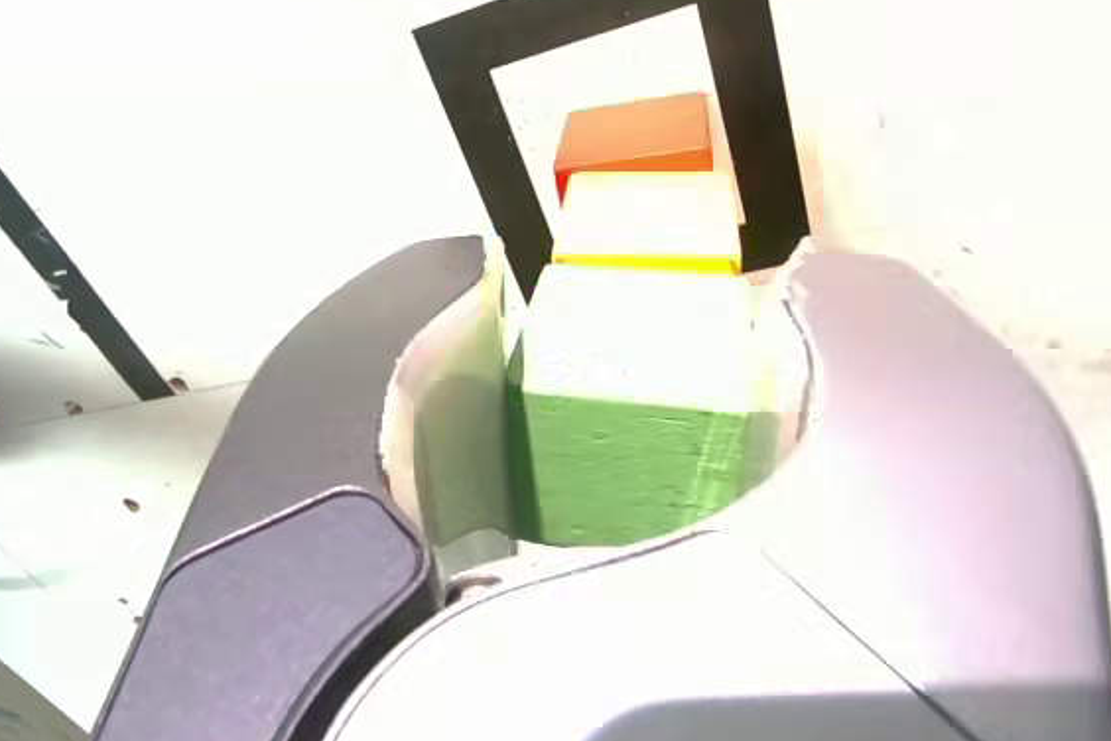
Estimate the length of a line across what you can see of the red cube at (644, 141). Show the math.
Physical span ≈ 4.0 cm
Edges: (556, 158), (709, 130)
Apparent span = √((709 - 556)² + (158 - 130)²) = 156 px
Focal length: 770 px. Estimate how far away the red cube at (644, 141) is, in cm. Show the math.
Distance from the camera = focal length × physical span / apparent span = 770 × 4.0 / 156 = 19.7 cm
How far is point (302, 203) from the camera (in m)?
0.268
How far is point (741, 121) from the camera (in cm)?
22.5
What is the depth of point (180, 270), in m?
0.296
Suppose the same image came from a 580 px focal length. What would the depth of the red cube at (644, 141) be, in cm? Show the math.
Distance from the camera = focal length × physical span / apparent span = 580 × 4.0 / 156 = 14.9 cm
